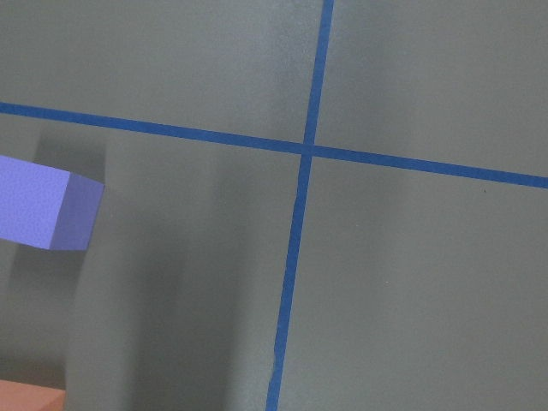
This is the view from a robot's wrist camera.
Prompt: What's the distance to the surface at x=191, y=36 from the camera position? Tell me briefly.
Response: The camera sees the surface at x=191, y=36 at a depth of 37.1 centimeters.

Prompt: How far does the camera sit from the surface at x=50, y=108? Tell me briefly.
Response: From the lens, the surface at x=50, y=108 is about 36.5 centimeters away.

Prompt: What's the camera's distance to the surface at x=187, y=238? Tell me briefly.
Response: The surface at x=187, y=238 lies at roughly 35.2 centimeters from the camera.

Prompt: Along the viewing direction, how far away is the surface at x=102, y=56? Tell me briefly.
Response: From where the picture was taken, the surface at x=102, y=56 is about 36.9 centimeters away.

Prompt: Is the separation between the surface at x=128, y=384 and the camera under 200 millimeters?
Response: No.

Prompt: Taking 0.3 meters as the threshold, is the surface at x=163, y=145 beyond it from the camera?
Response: Yes.

